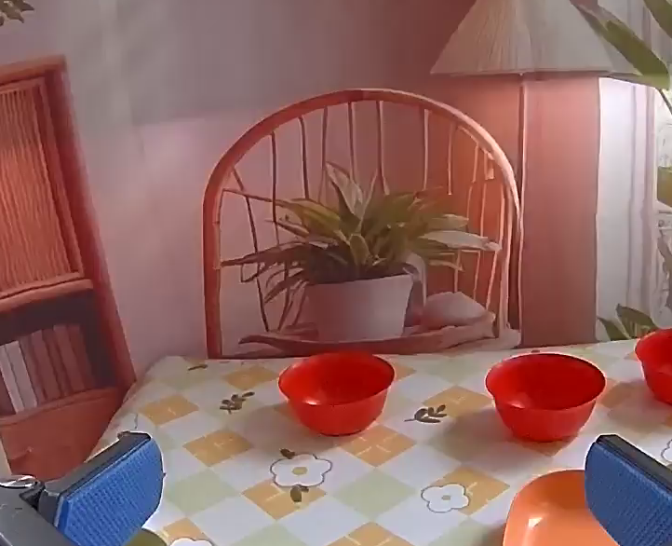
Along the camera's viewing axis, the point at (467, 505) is 56.3cm out.
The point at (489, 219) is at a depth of 89.8cm.
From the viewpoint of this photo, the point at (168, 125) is 80.5cm away.
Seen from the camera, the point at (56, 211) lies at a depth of 82.8cm.
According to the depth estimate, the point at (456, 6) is 78.9cm from the camera.
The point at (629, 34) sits 82.0cm from the camera.
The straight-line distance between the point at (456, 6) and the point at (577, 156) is 25.7cm.
